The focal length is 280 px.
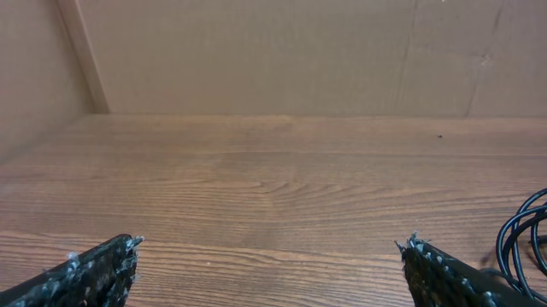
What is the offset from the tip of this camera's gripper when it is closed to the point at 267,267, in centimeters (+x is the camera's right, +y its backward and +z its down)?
(-0.6, -19.0, 8.3)

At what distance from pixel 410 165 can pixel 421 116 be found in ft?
0.69

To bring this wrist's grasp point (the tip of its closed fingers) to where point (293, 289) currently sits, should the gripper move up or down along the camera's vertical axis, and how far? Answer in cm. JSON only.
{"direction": "down", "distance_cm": 9.5}

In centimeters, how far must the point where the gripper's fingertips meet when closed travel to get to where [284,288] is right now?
19.3

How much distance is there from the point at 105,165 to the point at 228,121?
250 millimetres

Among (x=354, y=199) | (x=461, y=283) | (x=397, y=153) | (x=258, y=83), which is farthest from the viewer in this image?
(x=258, y=83)

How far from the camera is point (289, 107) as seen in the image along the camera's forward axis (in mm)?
624

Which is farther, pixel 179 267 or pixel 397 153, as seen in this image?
pixel 397 153

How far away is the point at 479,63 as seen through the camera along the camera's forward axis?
531 millimetres

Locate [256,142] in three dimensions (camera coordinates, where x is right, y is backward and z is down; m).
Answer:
(-0.033, -0.519, -0.021)

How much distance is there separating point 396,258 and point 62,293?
29.3 centimetres

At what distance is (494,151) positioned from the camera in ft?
1.49

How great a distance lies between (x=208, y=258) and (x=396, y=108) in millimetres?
491

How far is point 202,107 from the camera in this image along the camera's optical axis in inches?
25.57

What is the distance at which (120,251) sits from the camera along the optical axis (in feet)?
0.28

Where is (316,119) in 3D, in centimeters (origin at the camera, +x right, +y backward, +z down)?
(9.0, -59.4, -7.3)

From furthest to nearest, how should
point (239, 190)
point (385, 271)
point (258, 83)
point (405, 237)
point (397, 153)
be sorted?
point (258, 83), point (397, 153), point (239, 190), point (405, 237), point (385, 271)

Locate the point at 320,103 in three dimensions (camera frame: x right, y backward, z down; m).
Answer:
(0.102, -0.610, -0.111)

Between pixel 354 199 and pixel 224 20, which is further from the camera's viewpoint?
pixel 224 20

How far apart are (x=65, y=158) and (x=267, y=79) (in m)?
0.41

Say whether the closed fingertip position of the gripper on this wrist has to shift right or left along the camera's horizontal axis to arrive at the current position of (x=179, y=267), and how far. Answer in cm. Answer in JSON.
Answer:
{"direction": "left", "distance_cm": 9.8}

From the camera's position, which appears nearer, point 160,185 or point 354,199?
point 354,199

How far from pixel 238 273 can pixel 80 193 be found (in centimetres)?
28.9

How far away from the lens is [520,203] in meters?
0.35

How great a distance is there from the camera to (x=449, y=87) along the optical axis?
0.56 meters

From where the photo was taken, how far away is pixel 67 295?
0.212ft

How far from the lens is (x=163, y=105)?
660 mm
